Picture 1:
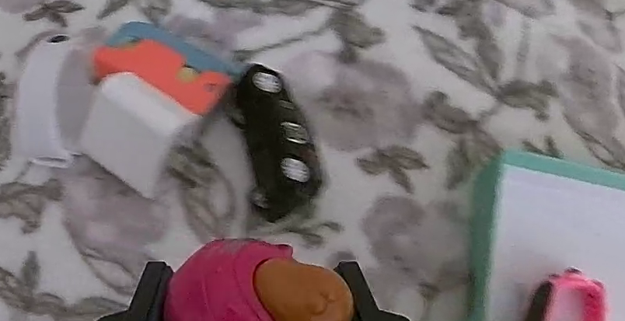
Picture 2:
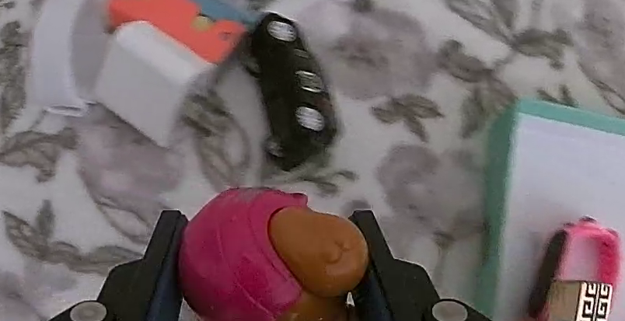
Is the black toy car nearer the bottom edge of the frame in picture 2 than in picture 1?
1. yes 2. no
2. no
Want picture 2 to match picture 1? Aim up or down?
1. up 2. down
1. up
